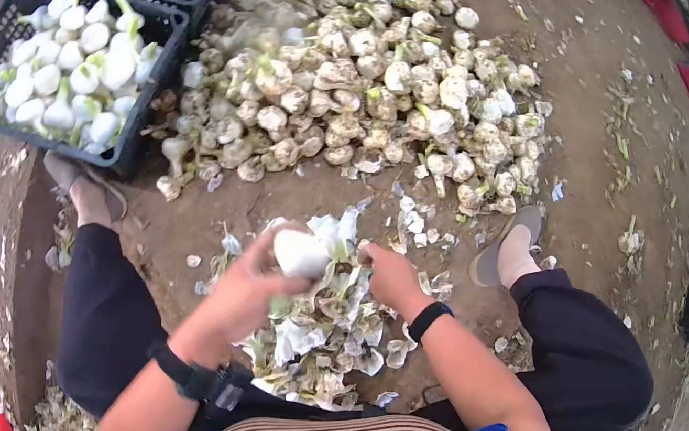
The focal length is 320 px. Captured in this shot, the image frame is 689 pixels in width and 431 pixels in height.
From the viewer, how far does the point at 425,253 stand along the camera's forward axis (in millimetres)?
633

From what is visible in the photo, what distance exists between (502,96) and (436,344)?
1.671 feet

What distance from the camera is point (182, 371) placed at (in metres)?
0.242

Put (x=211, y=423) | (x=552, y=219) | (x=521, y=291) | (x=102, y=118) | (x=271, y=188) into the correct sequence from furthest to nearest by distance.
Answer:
(x=552, y=219) → (x=271, y=188) → (x=521, y=291) → (x=102, y=118) → (x=211, y=423)

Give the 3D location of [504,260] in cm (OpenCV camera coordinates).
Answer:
(31.4, 7.8, 56.6)

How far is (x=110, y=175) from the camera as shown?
1.848ft

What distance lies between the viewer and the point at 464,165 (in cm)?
60.1

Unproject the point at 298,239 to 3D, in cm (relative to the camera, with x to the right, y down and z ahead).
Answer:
(-4.4, 2.3, 30.5)

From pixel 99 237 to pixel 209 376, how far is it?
1.280 ft

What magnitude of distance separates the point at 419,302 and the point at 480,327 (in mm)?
342

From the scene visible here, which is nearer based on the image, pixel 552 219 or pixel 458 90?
pixel 458 90

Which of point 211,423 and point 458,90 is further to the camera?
point 458,90

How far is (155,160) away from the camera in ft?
1.911

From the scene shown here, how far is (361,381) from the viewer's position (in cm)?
60.3

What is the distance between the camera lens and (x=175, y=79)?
522 mm

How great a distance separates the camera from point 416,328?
1.247 feet

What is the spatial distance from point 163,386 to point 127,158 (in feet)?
1.729

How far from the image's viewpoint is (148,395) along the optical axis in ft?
0.743

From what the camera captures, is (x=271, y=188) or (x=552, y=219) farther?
(x=552, y=219)

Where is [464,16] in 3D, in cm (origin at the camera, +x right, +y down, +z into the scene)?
(31.0, -48.7, 63.8)

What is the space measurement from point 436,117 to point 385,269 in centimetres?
27.6

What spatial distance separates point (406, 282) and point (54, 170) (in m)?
0.729

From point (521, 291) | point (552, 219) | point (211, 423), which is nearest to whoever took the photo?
point (211, 423)
